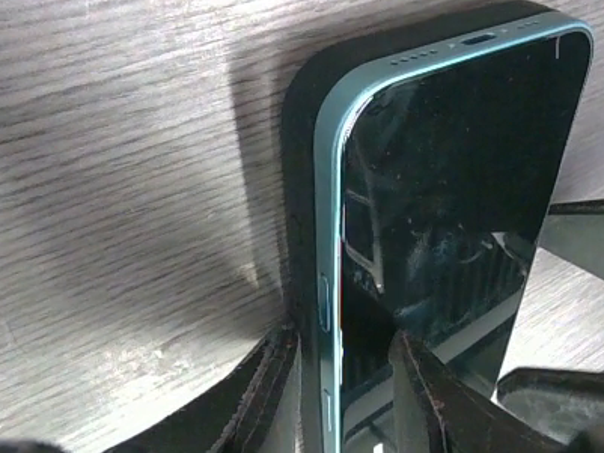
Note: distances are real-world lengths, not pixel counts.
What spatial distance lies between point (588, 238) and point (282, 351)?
0.372ft

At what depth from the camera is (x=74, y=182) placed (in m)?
0.104

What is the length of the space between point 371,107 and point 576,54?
5.6 centimetres

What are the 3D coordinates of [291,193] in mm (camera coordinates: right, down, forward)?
(-2, -7, 122)

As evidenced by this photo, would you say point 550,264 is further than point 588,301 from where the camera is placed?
No

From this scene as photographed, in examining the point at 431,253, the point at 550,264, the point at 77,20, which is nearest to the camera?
the point at 77,20

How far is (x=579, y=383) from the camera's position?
13.1cm

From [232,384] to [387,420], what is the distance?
0.082 m

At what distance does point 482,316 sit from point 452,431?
96 millimetres

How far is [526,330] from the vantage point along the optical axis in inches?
9.19

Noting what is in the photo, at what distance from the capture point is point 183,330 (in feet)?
0.441

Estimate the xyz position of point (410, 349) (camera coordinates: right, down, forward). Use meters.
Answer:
(0.023, 0.026, 0.121)

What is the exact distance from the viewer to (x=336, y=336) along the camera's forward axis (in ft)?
0.433

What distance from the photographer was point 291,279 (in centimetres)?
14.0

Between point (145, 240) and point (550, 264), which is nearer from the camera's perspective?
point (145, 240)

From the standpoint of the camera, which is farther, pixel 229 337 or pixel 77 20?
pixel 229 337

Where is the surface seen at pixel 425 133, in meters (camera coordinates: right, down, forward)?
(0.024, -0.018, 0.114)

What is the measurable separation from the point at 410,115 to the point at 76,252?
0.066 m

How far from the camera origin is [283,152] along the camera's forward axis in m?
0.119

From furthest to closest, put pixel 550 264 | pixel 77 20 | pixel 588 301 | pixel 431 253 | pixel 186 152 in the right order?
1. pixel 588 301
2. pixel 550 264
3. pixel 431 253
4. pixel 186 152
5. pixel 77 20

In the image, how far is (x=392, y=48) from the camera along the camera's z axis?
0.365ft

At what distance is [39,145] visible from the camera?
3.86 inches

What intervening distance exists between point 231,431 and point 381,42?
0.249ft
